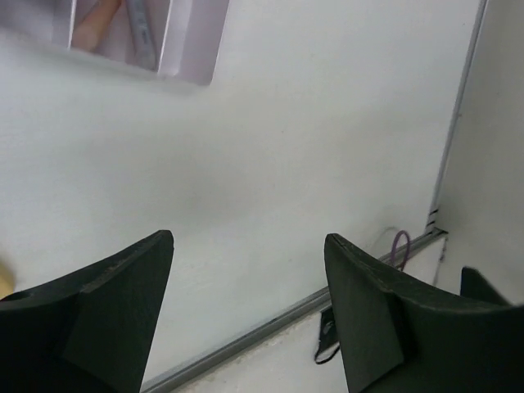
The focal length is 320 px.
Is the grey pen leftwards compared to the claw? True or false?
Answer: true
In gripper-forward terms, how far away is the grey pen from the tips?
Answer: approx. 115 millimetres
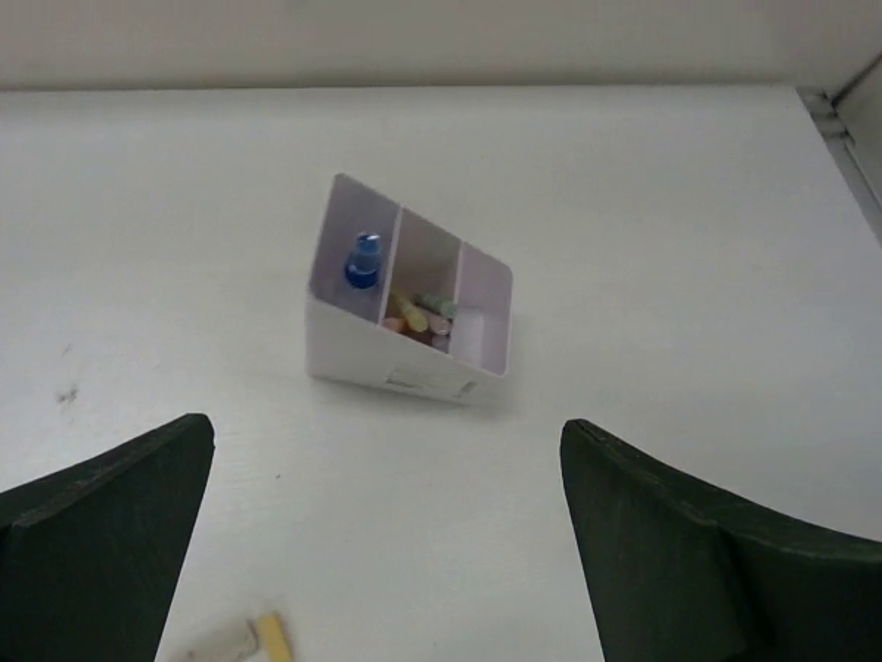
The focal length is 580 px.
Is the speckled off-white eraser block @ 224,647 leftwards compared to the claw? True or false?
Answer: true
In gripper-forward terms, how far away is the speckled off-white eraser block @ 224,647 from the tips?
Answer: approx. 9 millimetres
